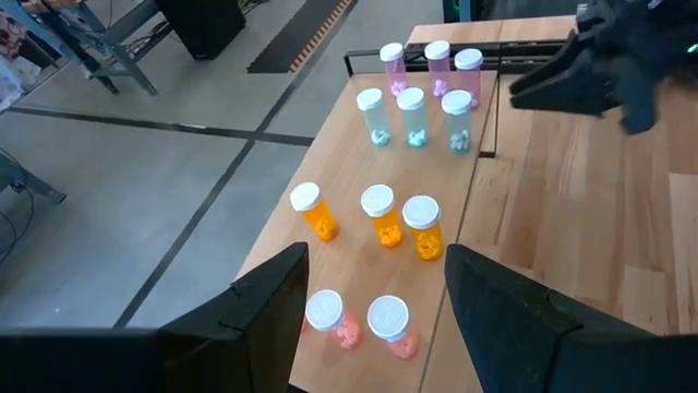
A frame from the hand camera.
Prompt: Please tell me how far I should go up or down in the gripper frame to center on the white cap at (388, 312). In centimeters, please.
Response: down: 8.8

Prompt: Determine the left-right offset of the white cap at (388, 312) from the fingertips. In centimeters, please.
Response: right: 1.3

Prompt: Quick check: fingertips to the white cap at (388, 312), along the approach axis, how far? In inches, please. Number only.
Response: 3.5

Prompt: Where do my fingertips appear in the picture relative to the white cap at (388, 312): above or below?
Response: above

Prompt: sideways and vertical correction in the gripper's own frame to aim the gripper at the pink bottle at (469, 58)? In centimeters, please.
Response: right: 10.9, then up: 6.8

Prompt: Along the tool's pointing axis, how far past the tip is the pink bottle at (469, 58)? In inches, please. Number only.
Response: 11.4

